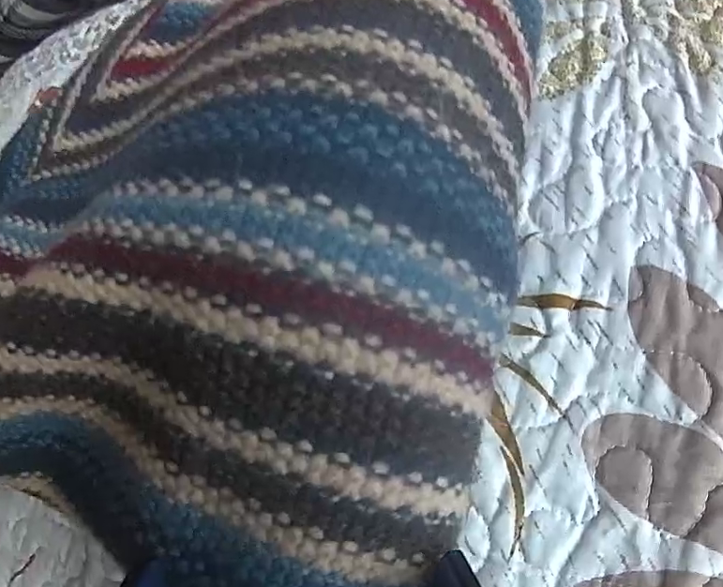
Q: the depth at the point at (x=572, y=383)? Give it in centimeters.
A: 15.7 centimeters
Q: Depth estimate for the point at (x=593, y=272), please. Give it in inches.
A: 6.6 inches
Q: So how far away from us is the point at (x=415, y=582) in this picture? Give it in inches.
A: 4.5 inches
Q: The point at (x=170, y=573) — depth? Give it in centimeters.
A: 11.8 centimeters
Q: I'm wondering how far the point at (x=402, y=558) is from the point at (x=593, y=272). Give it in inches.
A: 4.1 inches
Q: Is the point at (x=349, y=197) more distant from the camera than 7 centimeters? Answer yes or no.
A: Yes
